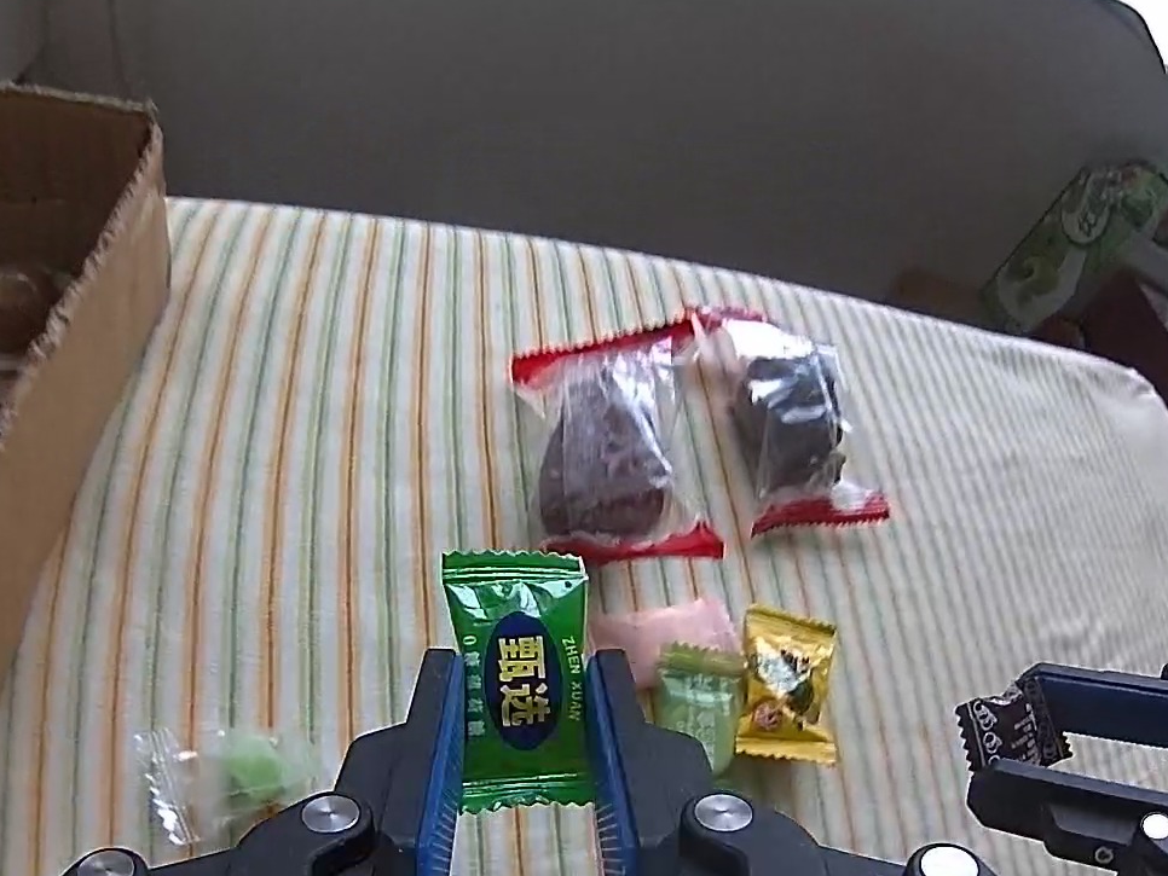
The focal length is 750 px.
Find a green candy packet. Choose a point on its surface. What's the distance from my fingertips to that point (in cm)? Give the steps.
Where the fingertips would meet: at (522, 676), depth ≈ 13.1 cm
Green candy packet: at (515, 602), depth ≈ 12.6 cm
Ahead = object depth - fingertip depth = 12.6 - 13.1 = -0.5 cm
Right of the fingertips ≈ -0.1 cm
Down from the fingertips ≈ -1.4 cm
Distance = sqrt(ahead^2 + right^2 + down^2) = sqrt((-0.5)^2 + (-0.1)^2 + (-1.4)^2) = 1.5 cm
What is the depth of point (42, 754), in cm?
13.5
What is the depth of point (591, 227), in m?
0.731
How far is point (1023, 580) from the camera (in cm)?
24.2
